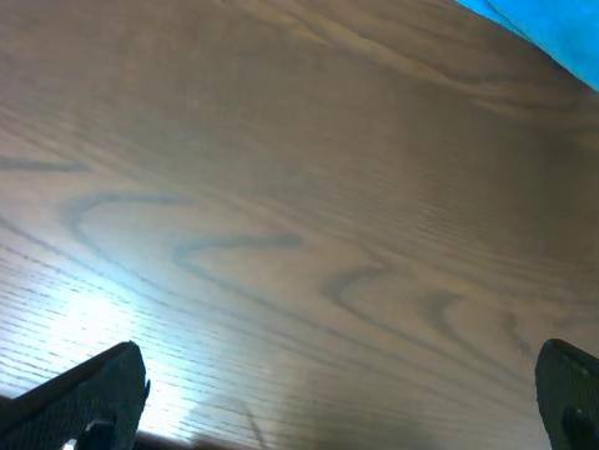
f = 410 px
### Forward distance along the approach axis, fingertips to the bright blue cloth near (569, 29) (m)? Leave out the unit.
0.329

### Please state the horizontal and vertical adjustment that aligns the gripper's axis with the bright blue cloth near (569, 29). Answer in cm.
right: 20.8, then up: 8.0

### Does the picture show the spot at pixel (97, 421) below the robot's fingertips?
yes

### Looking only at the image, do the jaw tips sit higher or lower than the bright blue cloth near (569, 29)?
lower

